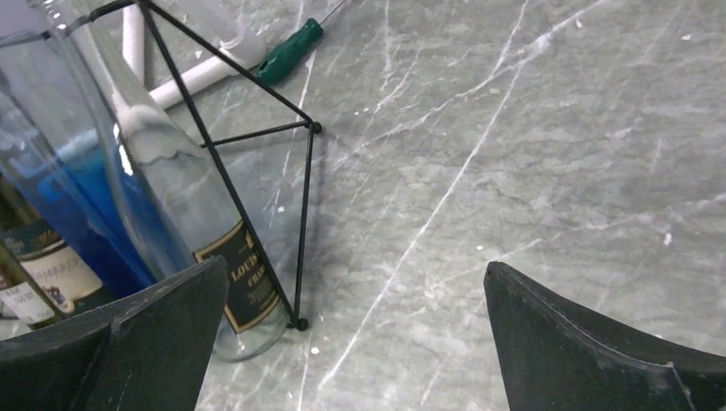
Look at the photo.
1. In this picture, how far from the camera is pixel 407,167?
39.9 centimetres.
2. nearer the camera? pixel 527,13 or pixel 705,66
Pixel 705,66.
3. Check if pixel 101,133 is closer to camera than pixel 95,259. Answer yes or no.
Yes.
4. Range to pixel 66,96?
32.0 centimetres.
